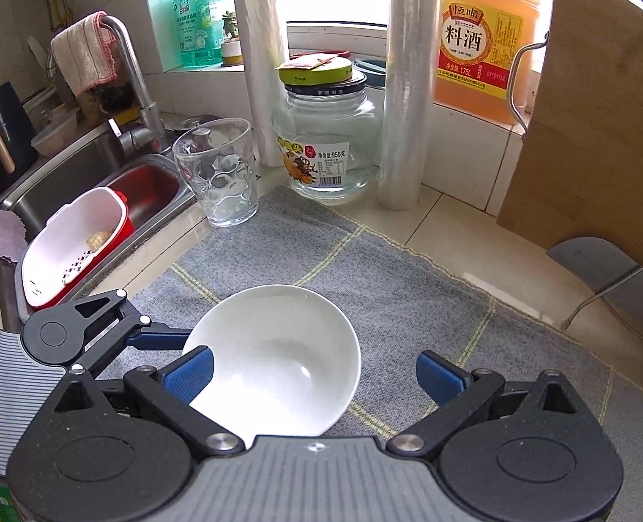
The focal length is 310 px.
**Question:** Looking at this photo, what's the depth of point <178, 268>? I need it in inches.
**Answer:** The depth is 11.3 inches.

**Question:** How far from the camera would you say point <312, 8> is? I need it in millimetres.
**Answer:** I'd say 420 millimetres.

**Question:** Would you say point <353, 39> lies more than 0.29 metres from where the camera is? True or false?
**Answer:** true

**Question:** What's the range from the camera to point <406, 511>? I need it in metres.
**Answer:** That's 0.034 metres.

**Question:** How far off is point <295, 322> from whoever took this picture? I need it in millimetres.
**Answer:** Close to 210 millimetres.

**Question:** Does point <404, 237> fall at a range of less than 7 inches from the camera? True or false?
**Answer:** false

